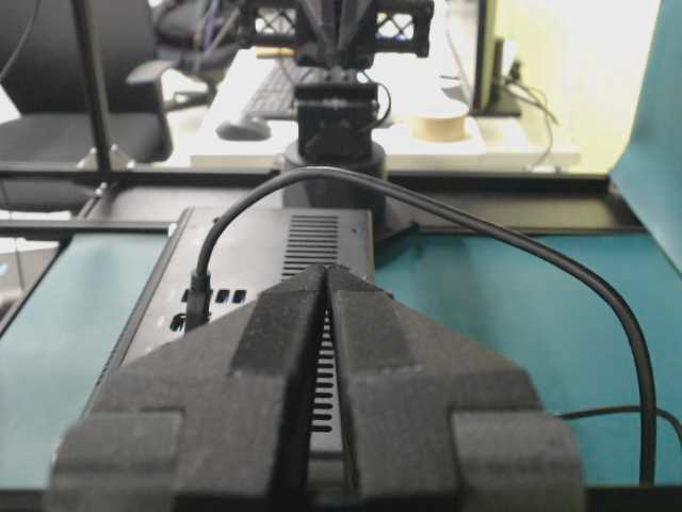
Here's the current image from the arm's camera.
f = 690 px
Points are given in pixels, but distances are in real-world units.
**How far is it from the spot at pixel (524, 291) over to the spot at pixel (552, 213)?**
7.2 inches.

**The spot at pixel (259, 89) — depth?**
49.6 inches.

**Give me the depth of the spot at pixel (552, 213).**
30.6 inches.

